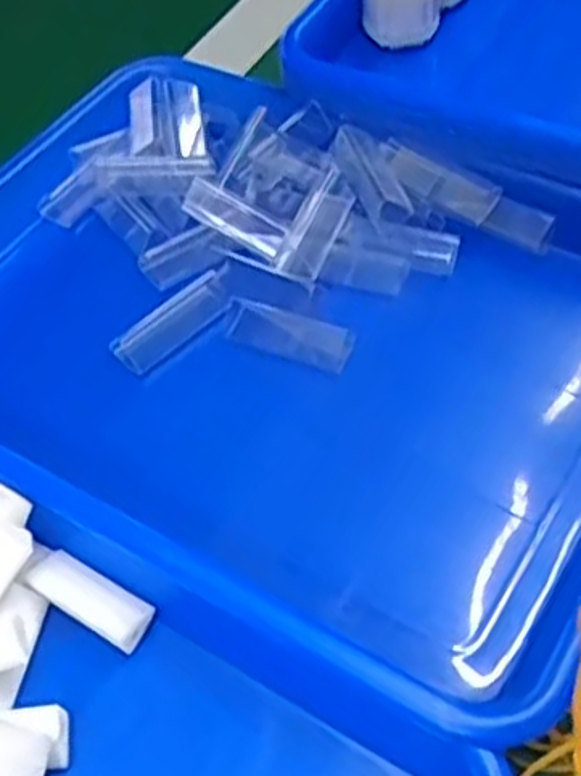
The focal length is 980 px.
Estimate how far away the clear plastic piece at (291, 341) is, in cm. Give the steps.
Opposite edges: (232, 318), (350, 354)
Physical size: about 5.3 cm
Size in pixels = sqrt((350 - 232)^2 + (354 - 318)^2) = 123 px
Depth = focal length * physical size / size in pixels = 980 * 5.3 / 123 = 42.2 cm
